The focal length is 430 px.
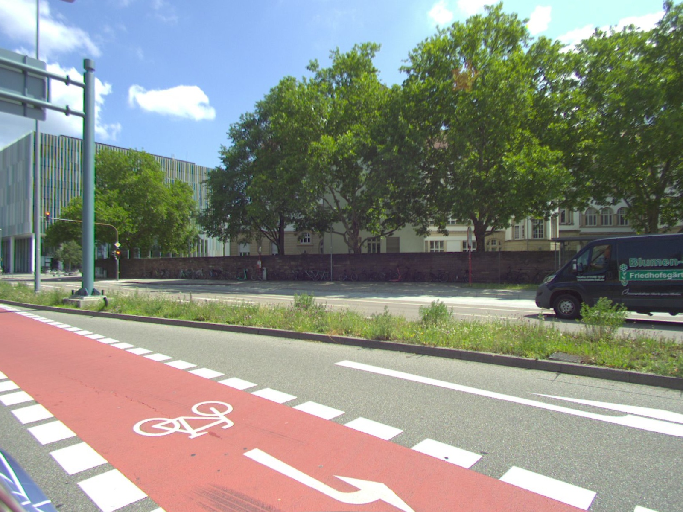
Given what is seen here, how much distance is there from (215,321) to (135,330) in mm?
1631

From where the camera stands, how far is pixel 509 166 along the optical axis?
22674 millimetres

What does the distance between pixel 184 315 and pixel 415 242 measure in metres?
36.0

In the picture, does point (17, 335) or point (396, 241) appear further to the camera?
point (396, 241)

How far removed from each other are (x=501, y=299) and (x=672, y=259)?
9.45m

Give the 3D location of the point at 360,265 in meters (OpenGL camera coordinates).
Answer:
(1.54, -0.70, -34.16)

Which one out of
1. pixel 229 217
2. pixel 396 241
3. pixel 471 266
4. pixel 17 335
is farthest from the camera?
pixel 396 241

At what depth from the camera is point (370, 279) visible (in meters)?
33.1

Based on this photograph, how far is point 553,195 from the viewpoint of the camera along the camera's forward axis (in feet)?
71.6

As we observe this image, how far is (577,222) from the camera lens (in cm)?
5773

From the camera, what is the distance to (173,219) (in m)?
51.5

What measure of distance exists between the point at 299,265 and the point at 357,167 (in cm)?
1290

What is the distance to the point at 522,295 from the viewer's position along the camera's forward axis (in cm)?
1894

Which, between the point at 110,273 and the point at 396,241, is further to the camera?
the point at 110,273

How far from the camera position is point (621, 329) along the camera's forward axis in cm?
639

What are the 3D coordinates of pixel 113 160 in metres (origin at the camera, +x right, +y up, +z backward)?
(-27.91, 11.34, -52.36)

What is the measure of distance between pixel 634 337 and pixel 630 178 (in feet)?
77.8

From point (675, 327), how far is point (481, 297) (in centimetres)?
1056

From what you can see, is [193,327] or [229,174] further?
[229,174]

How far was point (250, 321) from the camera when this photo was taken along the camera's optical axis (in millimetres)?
8999

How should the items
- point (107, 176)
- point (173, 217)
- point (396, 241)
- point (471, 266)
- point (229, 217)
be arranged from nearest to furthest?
point (471, 266), point (229, 217), point (396, 241), point (173, 217), point (107, 176)

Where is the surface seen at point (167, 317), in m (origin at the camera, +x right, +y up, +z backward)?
(-4.13, -1.43, -10.14)

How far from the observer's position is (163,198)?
171 ft
